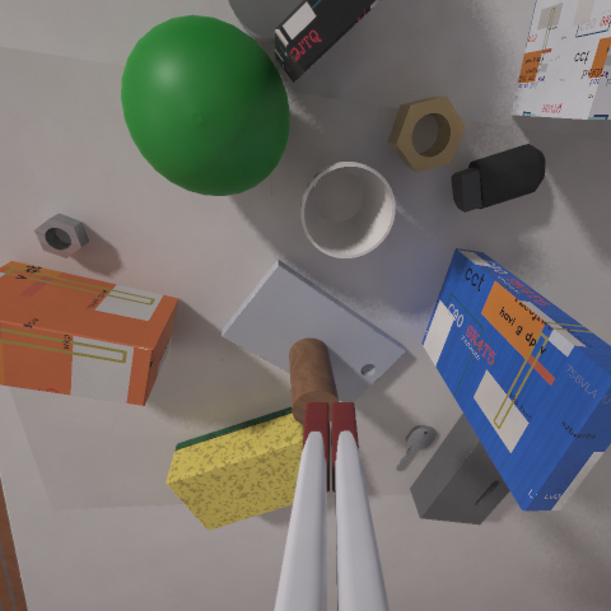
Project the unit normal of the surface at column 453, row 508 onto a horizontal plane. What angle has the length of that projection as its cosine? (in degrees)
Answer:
90
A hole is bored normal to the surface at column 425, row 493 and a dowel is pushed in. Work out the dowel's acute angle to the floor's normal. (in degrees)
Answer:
90
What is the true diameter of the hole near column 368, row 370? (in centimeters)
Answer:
1.1
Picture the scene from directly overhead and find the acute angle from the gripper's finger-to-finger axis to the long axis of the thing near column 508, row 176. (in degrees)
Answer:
16
